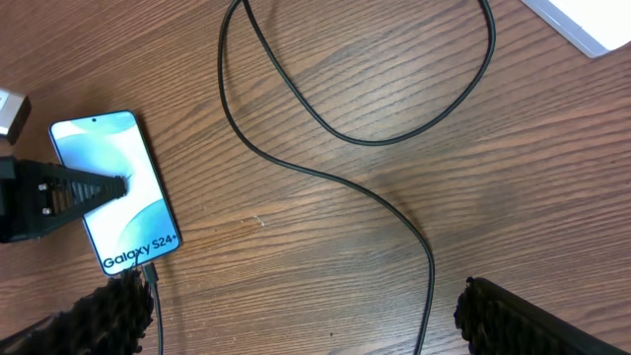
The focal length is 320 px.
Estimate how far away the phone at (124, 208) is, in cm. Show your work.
Real size ~ 16.2 cm
Opposite edges: (89, 116), (144, 262)
Apparent size = sqrt((144 - 89)**2 + (262 - 116)**2) = 156 px
Depth = focal length * real size / apparent size = 320 * 16.2 / 156 = 33.2 cm
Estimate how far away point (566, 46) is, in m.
0.259
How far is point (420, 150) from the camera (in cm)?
29.1
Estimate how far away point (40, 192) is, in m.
0.273
